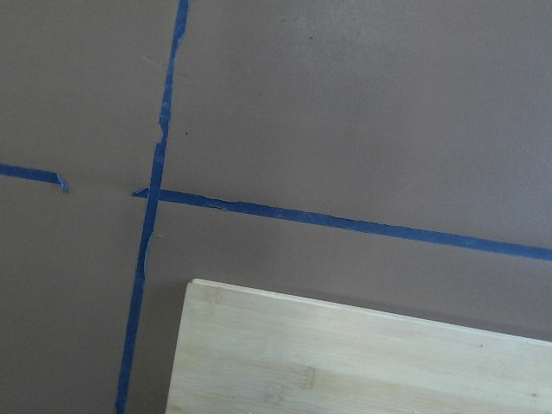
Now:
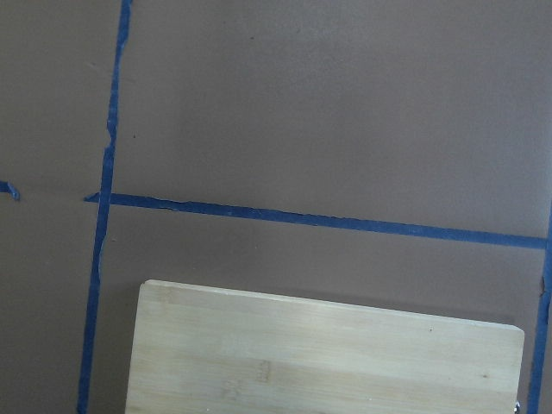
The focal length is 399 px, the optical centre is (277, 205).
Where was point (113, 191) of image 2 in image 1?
[162, 187]
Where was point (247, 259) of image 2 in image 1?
[295, 263]
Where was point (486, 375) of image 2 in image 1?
[535, 394]
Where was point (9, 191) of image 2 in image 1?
[58, 183]
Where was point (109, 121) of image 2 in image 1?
[162, 116]
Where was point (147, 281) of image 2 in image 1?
[194, 280]
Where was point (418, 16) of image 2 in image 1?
[483, 23]
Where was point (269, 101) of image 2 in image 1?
[325, 103]
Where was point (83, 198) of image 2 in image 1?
[131, 193]
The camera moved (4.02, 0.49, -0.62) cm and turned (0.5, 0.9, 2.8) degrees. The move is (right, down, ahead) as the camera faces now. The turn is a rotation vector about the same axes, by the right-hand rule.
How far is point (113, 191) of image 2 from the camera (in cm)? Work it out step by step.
Match in image 1: (162, 187)
Lens distortion: small
Corrected for the turn = (162, 187) rotated by (-0.5, -0.9, -2.8) degrees = (155, 196)
Parallax in x = 155 − 113 = 42 px
Pixels from centre = 155 − 277 = -122 px
Depth = (focal length × move right − pixels from centre × move ahead) ÷ parallax = (399 × 4.02 − (-122) × (-0.62)) ÷ 42 = (1603.98 − 75.64) ÷ 42 = 1528.34 ÷ 42 = 36.4 cm
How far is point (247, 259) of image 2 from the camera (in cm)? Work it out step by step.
Match in image 1: (295, 263)
Lens distortion: small
Corrected for the turn = (295, 263) rotated by (-0.5, -0.9, -2.8) degrees = (292, 266)
Parallax in x = 292 − 247 = 45 px
Pixels from centre = 292 − 277 = 15 px
Depth = (focal length × move right − pixels from centre × move ahead) ÷ parallax = (399 × 4.02 − 15 × (-0.62)) ÷ 45 = (1603.98 − (-9.3)) ÷ 45 = 1613.28 ÷ 45 = 35.9 cm
